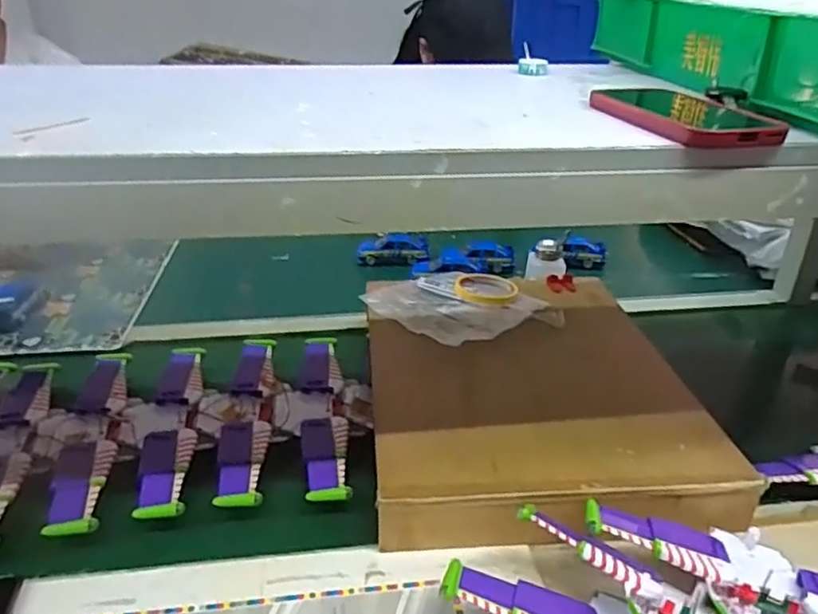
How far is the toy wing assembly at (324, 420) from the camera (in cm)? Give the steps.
Edges: (306, 340), (348, 500)
Real size ≈ 19.4 cm
Size in pixels = √((348 - 306)² + (500 - 340)²) = 165 px
Focal length ≈ 630 px
Depth = focal length × real size / size in pixels = 630 × 19.4 / 165 = 74.1 cm
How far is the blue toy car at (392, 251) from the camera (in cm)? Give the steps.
Edges: (356, 250), (429, 250)
Real size ≈ 13.2 cm
Size in pixels = 429 - 356 = 73 px
Depth = focal length × real size / size in pixels = 630 × 13.2 / 73 = 113.9 cm
